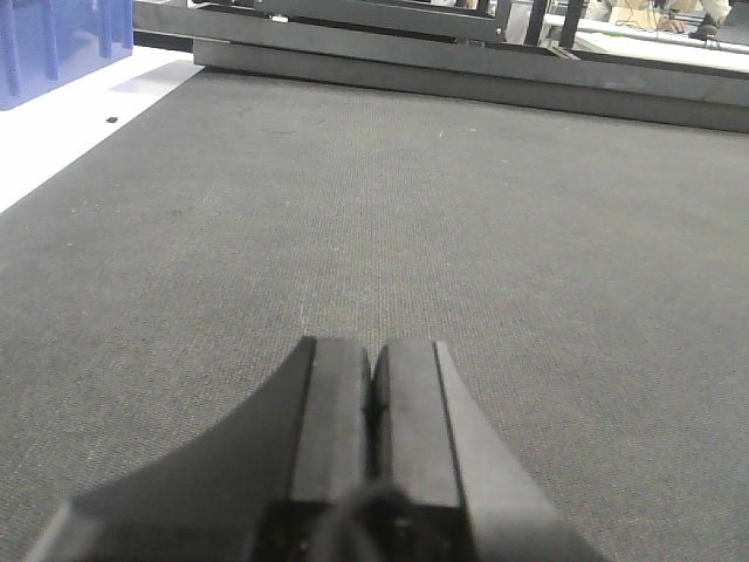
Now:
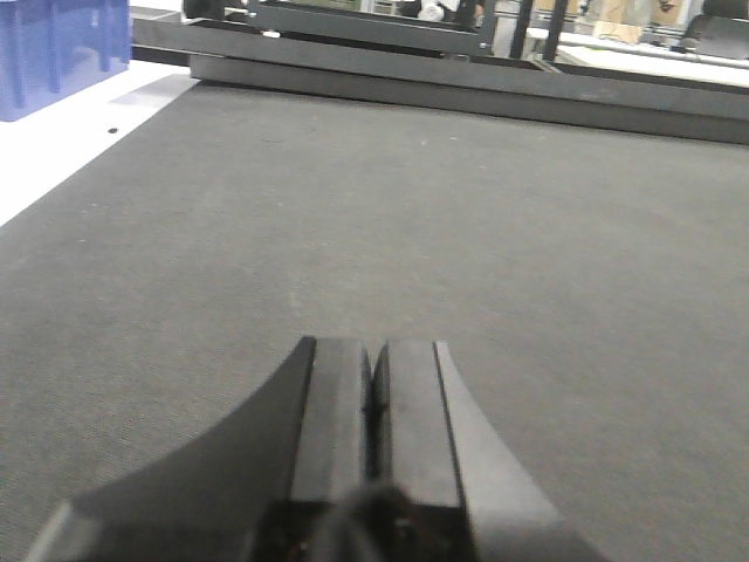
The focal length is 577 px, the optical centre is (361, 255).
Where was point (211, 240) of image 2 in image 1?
[211, 244]
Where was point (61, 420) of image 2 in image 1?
[29, 467]
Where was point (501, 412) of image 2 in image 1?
[542, 456]
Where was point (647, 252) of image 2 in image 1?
[689, 257]
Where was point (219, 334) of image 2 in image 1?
[216, 357]
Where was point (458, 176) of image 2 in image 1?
[478, 171]
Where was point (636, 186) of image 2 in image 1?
[668, 182]
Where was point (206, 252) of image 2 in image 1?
[205, 257]
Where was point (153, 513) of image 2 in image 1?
on the gripper
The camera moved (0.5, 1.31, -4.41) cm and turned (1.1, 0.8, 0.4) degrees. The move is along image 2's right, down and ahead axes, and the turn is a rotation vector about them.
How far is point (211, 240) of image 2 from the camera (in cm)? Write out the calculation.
Same point in image 1: (211, 244)
Lens distortion: small
Without the rotation = (211, 244) rotated by (-1.1, -0.8, -0.4) degrees = (202, 256)
Parallax in y = 256 - 240 = 16 px
Pixels from centre = 256 - 255 = 1 px
Depth = (focal length * move down - pixels from centre * move ahead) / parallax = (577 * 1.31 - 1 * (-4.41)) / 16 = (755.87 - (-4.41)) / 16 = 760.28 / 16 = 47.5 cm
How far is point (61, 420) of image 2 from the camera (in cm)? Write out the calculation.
Same point in image 1: (29, 467)
Lens distortion: small
Without the rotation = (29, 467) rotated by (-1.1, -0.8, -0.4) degrees = (17, 484)
Parallax in y = 484 - 420 = 64 px
Pixels from centre = 484 - 255 = 229 px
Depth = (focal length * move down - pixels from centre * move ahead) / parallax = (577 * 1.31 - 229 * (-4.41)) / 64 = (755.87 - (-1009.89)) / 64 = 1765.76 / 64 = 27.6 cm
